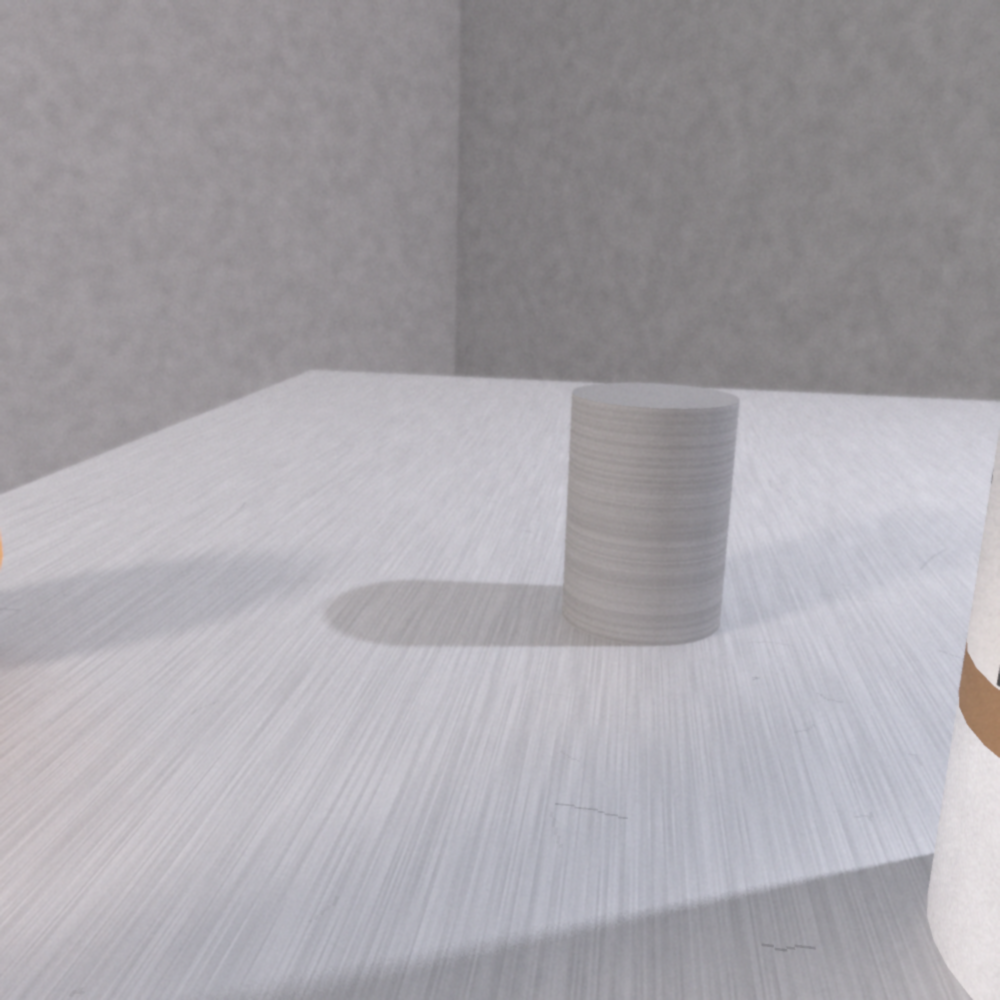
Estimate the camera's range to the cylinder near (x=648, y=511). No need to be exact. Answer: 0.28 m.
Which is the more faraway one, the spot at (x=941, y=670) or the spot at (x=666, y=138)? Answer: The spot at (x=666, y=138).
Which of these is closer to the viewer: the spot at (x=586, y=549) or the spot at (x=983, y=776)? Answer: The spot at (x=983, y=776).
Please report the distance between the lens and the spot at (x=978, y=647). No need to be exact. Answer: 0.16 m.
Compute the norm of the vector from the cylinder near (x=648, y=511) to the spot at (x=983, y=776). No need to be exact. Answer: 0.14 m.
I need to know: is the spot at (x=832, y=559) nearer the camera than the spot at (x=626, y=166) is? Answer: Yes.
